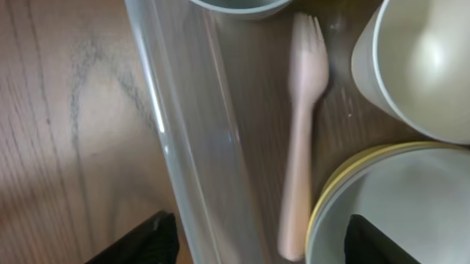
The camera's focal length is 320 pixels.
Prompt: how far to the pale pink plastic fork from the fingertips
(Unit: inches)
Response: That's about 4.8 inches.

Prompt: How far sideways must you move the gripper to be aligned with the white bowl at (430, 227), in inches?
Response: 4.5 inches to the right, approximately.

Prompt: What distance along the pointing axis separates the jaws from the white bowl, in inches?
Response: Looks like 3.7 inches.

